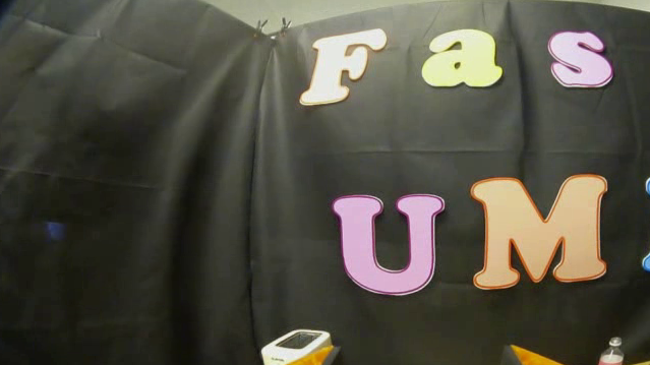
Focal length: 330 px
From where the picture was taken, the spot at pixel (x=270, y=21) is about 1375 mm away.
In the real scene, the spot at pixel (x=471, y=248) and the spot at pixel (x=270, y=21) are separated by 1400 mm, point to point.
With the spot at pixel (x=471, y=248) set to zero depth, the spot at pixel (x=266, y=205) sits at 318 mm.
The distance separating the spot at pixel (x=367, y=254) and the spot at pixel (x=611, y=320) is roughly 710 mm.
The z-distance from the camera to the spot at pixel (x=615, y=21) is 605 mm.
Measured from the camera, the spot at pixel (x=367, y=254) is 856 mm away.
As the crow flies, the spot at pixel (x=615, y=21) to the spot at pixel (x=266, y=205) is 1349 mm.
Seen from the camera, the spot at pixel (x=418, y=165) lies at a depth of 836 mm.
